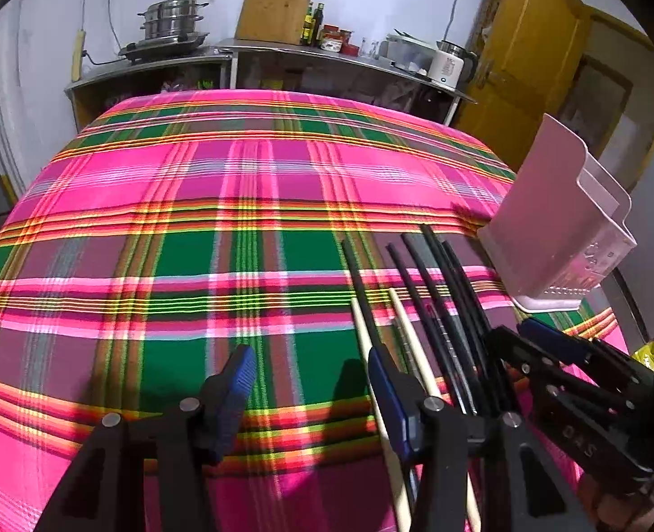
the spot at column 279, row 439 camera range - 10.3 cm.
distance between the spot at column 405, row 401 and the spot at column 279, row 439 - 6.1 cm.
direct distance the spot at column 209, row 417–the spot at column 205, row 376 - 5.0 cm.
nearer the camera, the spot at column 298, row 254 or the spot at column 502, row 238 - The spot at column 298, row 254.
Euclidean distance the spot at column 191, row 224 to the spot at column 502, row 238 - 25.5 cm.
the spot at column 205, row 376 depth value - 11.2 cm.
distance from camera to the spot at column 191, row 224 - 16.9 cm.
